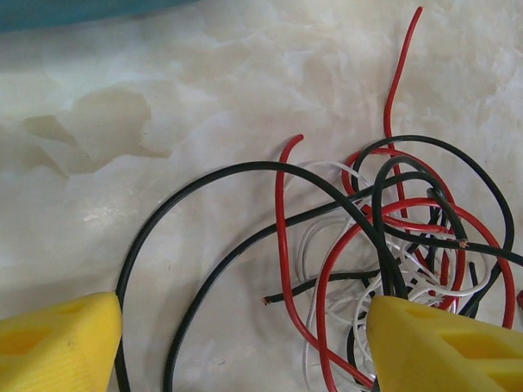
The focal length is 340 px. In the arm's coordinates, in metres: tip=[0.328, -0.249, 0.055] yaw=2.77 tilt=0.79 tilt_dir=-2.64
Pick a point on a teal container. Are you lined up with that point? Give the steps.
Teal container: at (7, 4)
Spot straight below the gripper: (187, 290)
Offset right in the picture ≈ -0.061 m
Offset up in the picture ≈ 0.073 m
Picture right, in the arm's axes = (cos(yaw), sin(yaw)) = (cos(2.77), sin(2.77)) = (-0.932, 0.363)
Picture up, in the arm's axes = (-sin(yaw), cos(yaw)) = (-0.363, -0.932)
Move = offset right × picture right + offset up × picture up = -0.061 × (-0.932, 0.363) + 0.073 × (-0.363, -0.932) = (0.030, -0.090) m
Goal = tip + move = (0.328, -0.249) + (0.030, -0.090) = (0.358, -0.339) m
Length of the move = √(0.030² + (-0.090)²) = 0.095 m
Lined up (within 0.02 m)? 0.095 ≥ 0.02, so no
